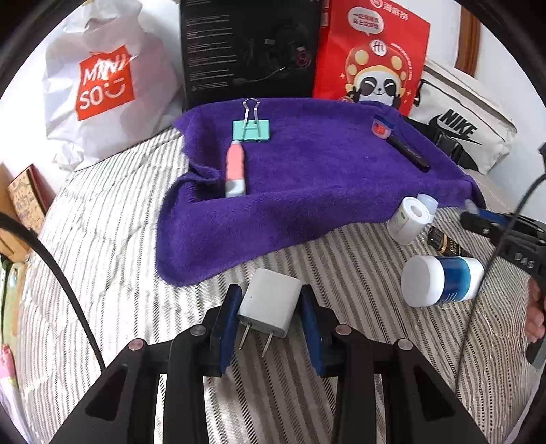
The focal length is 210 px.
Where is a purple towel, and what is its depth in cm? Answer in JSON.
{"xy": [323, 175], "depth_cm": 19.4}
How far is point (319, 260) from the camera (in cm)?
14.4
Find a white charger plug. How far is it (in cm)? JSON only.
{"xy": [268, 306], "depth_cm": 9.9}
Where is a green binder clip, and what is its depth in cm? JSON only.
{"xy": [256, 130], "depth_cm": 22.2}
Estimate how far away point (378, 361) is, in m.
0.061
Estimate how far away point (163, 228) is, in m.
0.125
